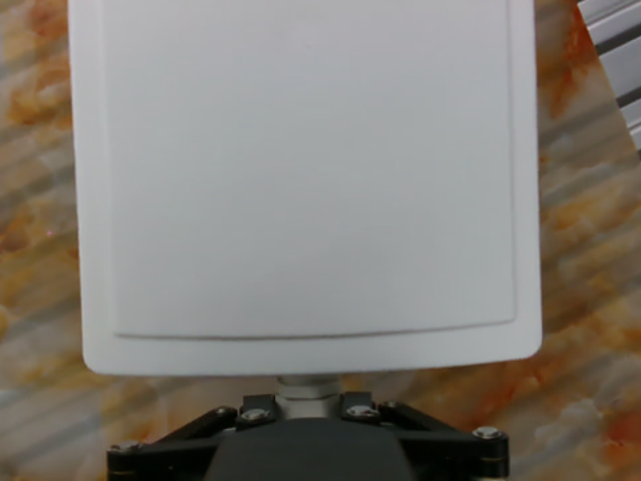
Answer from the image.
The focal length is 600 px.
is the spot at pixel (613, 242) more distant from the lens than the spot at pixel (103, 40)
Answer:
Yes
How distant is the spot at pixel (103, 40) from the spot at pixel (91, 103)?
Answer:
2.2 centimeters
How do the spot at pixel (106, 91) and the spot at pixel (617, 353) compare, which is closer to the camera?
Answer:
The spot at pixel (106, 91)
So is the spot at pixel (338, 115) further from the camera than 40 centimeters, would you say?
Answer:
No
What's the straight distance from the spot at pixel (338, 115) over to the spot at pixel (613, 242)?
Answer:
29.9 centimeters
what depth is the spot at pixel (91, 103) at
Answer:
21.4 centimeters
